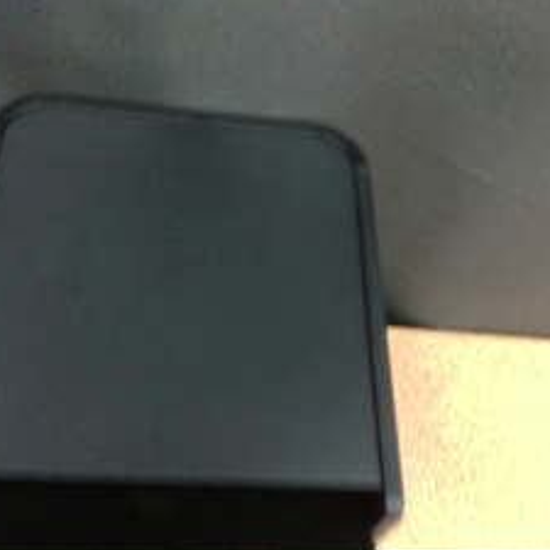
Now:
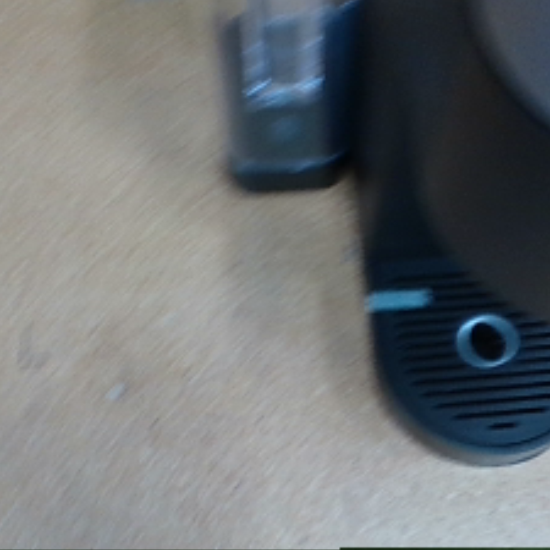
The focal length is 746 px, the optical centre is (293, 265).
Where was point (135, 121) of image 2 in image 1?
out of view
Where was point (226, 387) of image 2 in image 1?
out of view
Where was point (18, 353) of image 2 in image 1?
out of view
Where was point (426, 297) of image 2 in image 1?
out of view
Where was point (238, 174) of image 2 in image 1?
out of view
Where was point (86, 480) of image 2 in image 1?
out of view
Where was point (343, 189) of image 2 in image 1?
out of view
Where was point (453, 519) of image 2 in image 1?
out of view
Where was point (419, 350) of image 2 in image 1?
out of view
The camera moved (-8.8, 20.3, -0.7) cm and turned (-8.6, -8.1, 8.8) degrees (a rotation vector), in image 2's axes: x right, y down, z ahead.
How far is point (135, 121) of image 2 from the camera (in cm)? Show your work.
In image 1: out of view, so can't triangulate
Depth by eye ≈ 49.3 cm
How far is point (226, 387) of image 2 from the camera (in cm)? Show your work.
In image 1: out of view, so can't triangulate
Depth by eye ≈ 41.6 cm
